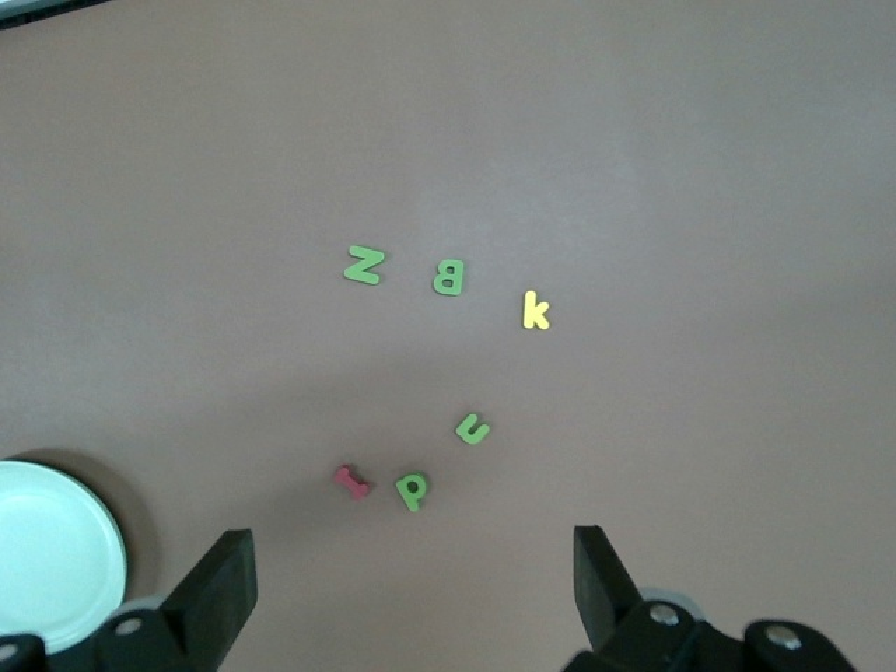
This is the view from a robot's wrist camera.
<question>How far above or below the gripper's pointing line does the green letter @ (450, 280) sit in the in-hand camera (cm)? Format: JSON Use signs: + is down.</question>
<answer>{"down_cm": -7.3}</answer>
<question>How deep is the green letter @ (450, 280) relative to the fingertips, in the gripper's pointing direction (cm)? Format: JSON</question>
<answer>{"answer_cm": 33.5}</answer>
<question>The green letter @ (450, 280): left or right of the hand? Format: JSON</question>
<answer>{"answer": "right"}</answer>
